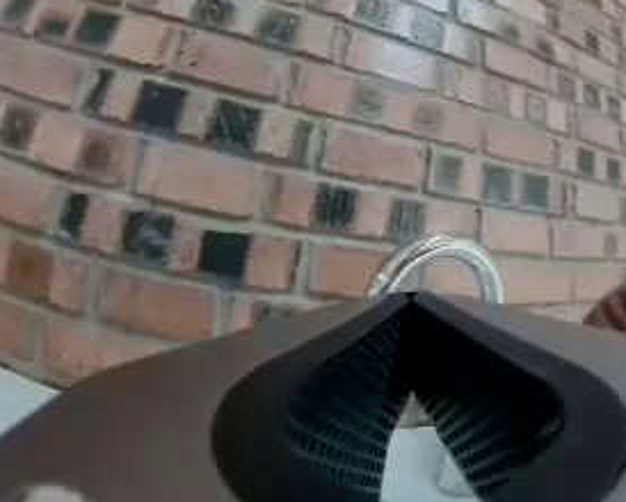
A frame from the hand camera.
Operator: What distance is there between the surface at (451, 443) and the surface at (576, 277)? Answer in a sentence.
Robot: The segment joining the surface at (451, 443) and the surface at (576, 277) has a length of 45.3 cm.
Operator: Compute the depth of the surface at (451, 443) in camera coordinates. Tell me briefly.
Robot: The surface at (451, 443) sits 10.5 cm from the camera.
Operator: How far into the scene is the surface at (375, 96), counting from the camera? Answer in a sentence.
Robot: The estimated depth of the surface at (375, 96) from the camera is 35.0 cm.
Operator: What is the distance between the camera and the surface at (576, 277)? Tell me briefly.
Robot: The surface at (576, 277) sits 41.8 cm from the camera.
